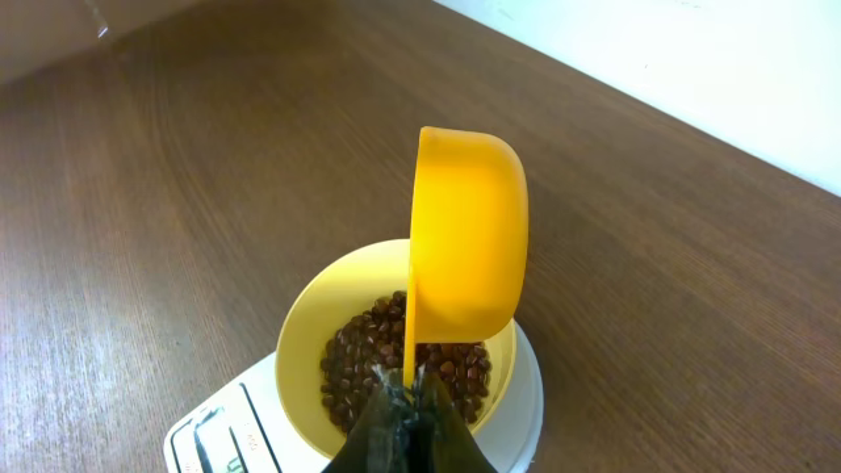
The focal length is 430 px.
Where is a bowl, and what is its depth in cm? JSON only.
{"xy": [365, 275], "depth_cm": 25.3}
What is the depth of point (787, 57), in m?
0.296
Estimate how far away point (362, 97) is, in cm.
49.5
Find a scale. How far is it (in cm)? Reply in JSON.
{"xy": [234, 435], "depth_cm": 25.7}
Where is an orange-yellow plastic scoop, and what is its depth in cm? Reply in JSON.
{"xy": [468, 238], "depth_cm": 10.1}
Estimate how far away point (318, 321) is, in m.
0.241
